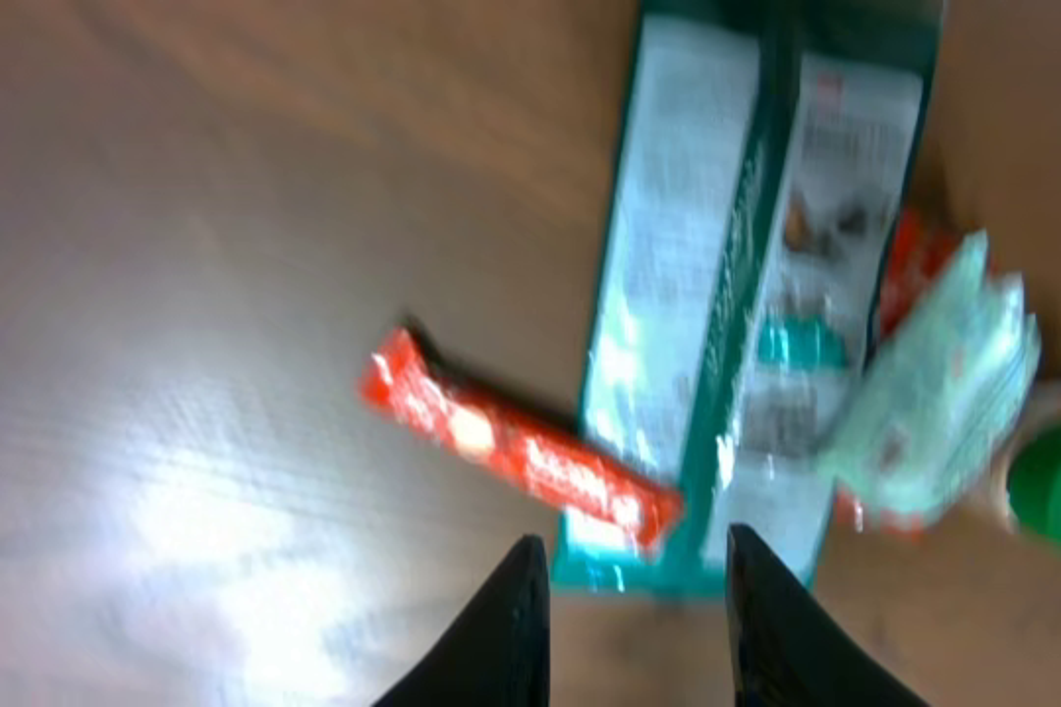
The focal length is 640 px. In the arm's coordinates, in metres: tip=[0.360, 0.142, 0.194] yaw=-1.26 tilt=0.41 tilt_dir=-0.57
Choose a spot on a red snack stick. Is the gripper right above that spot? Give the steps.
Red snack stick: pixel (464, 415)
Where the gripper would land: (481, 353)
Offset right in the picture ≈ -0.009 m
Offset up in the picture ≈ -0.027 m
Picture right, in the arm's axes = (cos(yaw), sin(yaw)) = (cos(-1.26), sin(-1.26)) = (0.306, -0.952)
Picture up, in the arm's axes = (-sin(yaw), cos(yaw)) = (0.952, 0.306)
Move = offset right × picture right + offset up × picture up = -0.009 × (0.306, -0.952) + (-0.027) × (0.952, 0.306) = (-0.028, 0.000) m
New position = tip + move = (0.360, 0.142) + (-0.028, 0.000) = (0.332, 0.142) m
Length of the move = √((-0.028)² + 0.000²) = 0.028 m
Lined up (within 0.02 m)? 0.028 ≥ 0.02, so no
